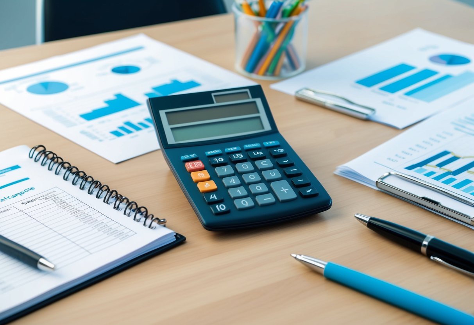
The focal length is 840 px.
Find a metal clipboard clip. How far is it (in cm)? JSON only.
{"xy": [334, 105], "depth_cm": 87.5}
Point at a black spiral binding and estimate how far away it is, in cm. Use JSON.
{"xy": [93, 186], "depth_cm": 70.2}
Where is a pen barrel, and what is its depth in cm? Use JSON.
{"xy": [397, 233], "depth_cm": 65.0}
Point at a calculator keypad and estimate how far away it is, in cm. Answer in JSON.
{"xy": [249, 177], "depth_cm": 69.4}
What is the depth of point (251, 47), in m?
0.944
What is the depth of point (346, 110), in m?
0.866
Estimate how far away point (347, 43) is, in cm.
106.8
